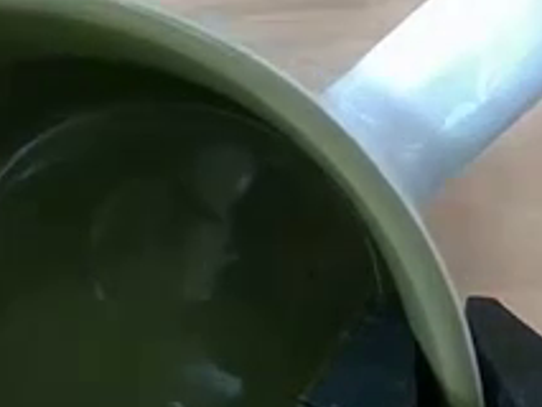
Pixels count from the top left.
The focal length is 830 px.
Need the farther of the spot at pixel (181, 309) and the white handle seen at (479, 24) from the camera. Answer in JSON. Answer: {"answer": "spot at pixel (181, 309)"}
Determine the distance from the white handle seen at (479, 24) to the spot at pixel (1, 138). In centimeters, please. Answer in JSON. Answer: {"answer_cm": 7.4}
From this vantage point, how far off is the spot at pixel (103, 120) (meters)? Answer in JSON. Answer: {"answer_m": 0.135}
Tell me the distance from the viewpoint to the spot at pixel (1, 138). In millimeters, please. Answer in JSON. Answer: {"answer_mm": 131}
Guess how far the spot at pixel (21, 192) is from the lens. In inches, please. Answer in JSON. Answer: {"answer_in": 5.4}
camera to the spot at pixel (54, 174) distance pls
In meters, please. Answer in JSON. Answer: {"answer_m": 0.136}
